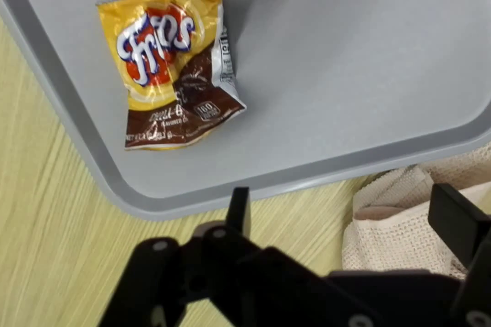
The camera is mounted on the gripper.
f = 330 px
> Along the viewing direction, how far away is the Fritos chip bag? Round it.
It's about 26 centimetres away.
